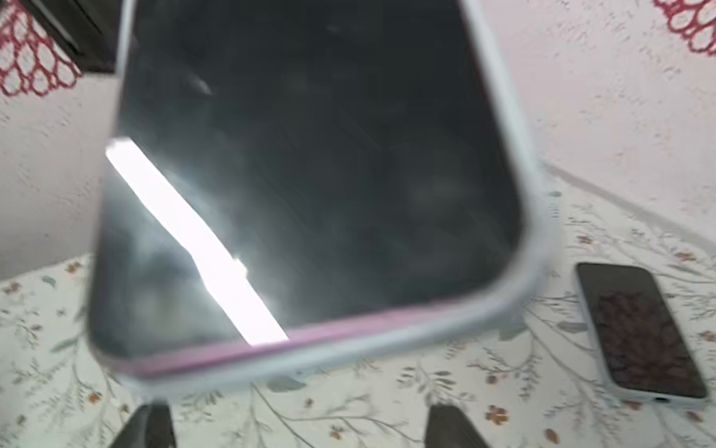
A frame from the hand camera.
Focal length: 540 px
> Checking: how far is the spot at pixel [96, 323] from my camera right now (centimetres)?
About 8.2 centimeters
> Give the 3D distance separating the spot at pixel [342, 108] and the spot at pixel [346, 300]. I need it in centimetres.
About 2.9 centimeters
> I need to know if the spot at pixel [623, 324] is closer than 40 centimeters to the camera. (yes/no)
No
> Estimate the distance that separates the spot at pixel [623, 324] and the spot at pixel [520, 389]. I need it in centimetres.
About 11.8 centimeters
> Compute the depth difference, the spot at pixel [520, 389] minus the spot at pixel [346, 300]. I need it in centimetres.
About 40.2 centimeters
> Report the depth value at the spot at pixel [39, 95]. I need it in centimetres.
About 56.5 centimeters
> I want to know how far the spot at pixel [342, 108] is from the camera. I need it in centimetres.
About 8.6 centimeters
